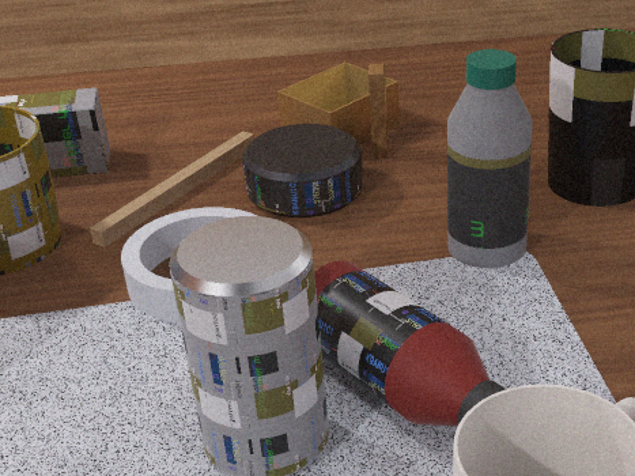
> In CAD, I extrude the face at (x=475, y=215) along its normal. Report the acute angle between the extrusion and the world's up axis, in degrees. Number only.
90
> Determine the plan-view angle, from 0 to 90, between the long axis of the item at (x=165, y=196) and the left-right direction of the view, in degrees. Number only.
54
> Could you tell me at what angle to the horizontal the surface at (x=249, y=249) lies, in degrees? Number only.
0
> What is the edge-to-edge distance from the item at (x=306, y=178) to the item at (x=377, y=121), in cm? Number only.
2.5
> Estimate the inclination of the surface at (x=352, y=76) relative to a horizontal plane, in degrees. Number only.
90
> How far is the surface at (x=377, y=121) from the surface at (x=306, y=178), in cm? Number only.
10.0
